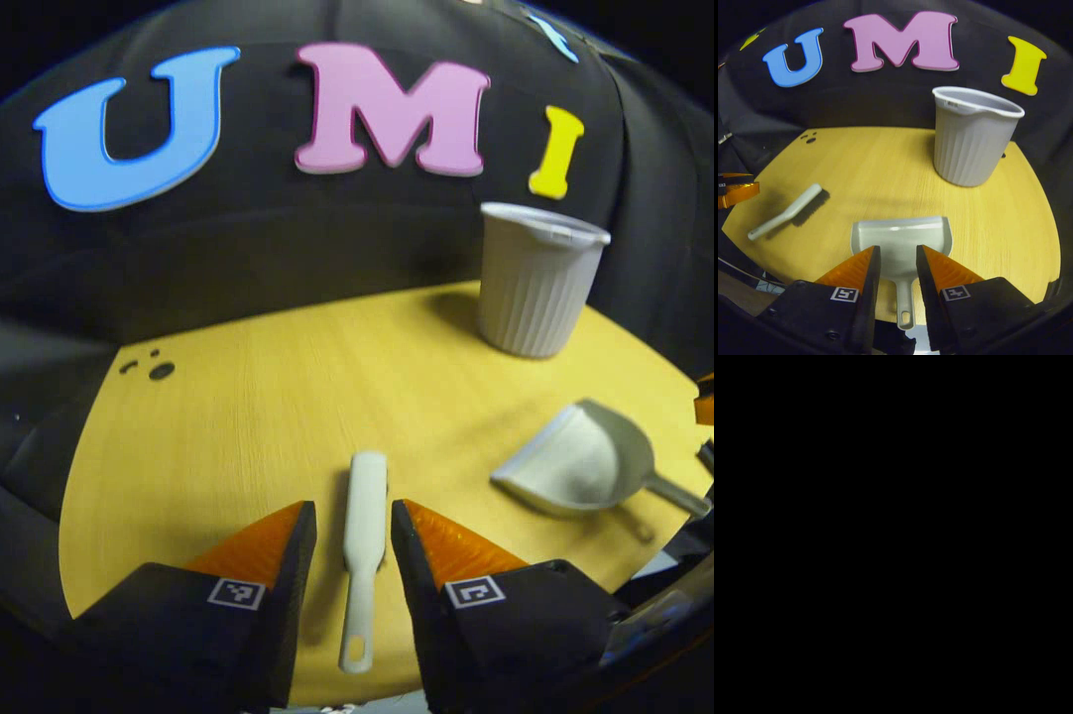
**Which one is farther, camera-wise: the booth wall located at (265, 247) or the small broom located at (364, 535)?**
booth wall

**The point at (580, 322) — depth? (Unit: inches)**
20.0

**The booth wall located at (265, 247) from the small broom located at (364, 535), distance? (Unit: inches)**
16.8

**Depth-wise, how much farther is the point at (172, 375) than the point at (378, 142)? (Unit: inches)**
2.5

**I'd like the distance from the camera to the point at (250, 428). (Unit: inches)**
13.6

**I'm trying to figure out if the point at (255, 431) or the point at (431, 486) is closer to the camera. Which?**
point at (431, 486)

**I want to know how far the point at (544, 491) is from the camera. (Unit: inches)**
9.8

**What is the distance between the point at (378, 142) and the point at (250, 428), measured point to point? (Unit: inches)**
18.6

